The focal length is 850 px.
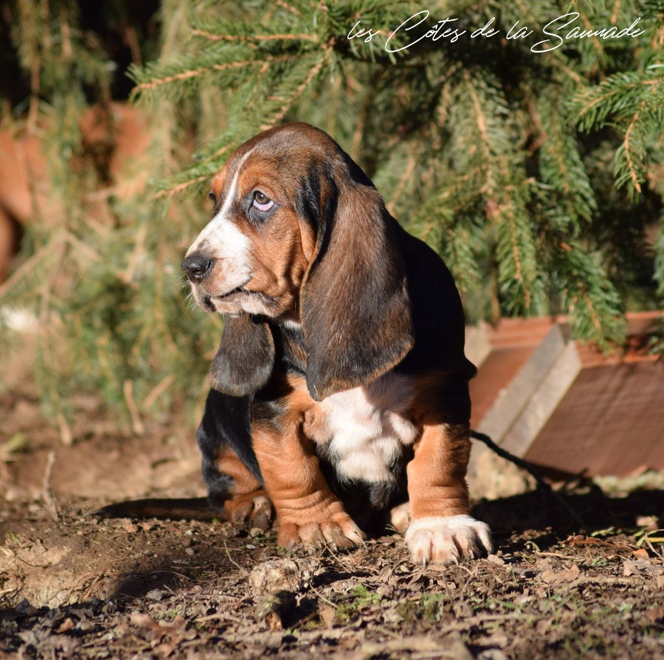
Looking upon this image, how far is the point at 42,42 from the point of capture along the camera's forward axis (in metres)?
5.23

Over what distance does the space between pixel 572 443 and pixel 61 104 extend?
3664 millimetres

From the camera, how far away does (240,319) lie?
9.85ft

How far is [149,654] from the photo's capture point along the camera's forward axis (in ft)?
6.63

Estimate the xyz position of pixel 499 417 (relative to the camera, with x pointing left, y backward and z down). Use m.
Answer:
(-0.90, -4.54, 0.47)

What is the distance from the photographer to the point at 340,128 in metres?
4.42

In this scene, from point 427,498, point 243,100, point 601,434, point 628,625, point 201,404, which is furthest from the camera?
point 201,404

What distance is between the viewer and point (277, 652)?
1978 millimetres

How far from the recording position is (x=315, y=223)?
2.76 metres

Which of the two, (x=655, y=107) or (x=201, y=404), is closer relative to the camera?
(x=655, y=107)

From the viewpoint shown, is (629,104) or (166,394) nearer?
(629,104)

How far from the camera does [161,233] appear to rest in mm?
5102

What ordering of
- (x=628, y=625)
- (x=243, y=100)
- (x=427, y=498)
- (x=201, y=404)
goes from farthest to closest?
(x=201, y=404)
(x=243, y=100)
(x=427, y=498)
(x=628, y=625)

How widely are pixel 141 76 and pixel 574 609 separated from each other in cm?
263

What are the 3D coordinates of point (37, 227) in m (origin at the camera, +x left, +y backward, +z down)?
(1.95, -5.61, -0.68)

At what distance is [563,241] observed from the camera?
3520 mm

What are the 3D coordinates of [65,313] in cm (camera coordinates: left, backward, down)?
(164, -520, -10)

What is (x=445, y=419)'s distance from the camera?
2.89 metres

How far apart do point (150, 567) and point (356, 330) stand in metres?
1.03

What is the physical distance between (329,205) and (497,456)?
2210 millimetres

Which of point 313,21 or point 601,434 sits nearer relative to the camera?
point 313,21

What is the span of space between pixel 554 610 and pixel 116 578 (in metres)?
1.37

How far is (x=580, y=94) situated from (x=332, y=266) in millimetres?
1293
